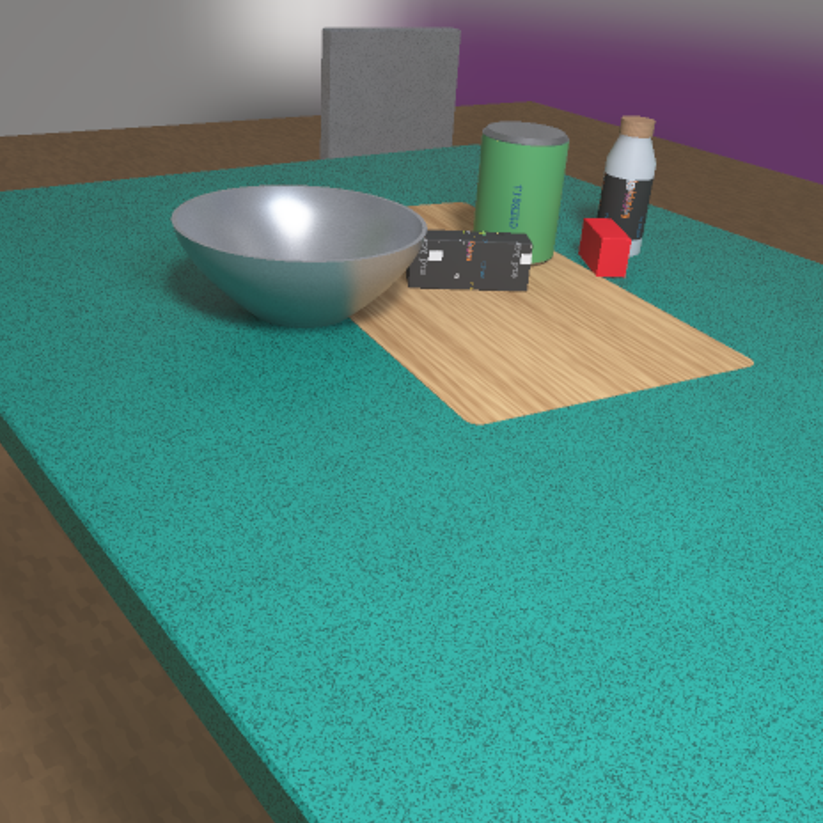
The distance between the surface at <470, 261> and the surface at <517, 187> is 8.5 cm.
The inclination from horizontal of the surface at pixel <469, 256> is 90°.
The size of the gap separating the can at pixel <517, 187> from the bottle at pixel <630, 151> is 5.2 cm.
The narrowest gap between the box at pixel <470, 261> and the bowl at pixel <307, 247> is 1.6 cm.
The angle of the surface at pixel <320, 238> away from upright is 40°.
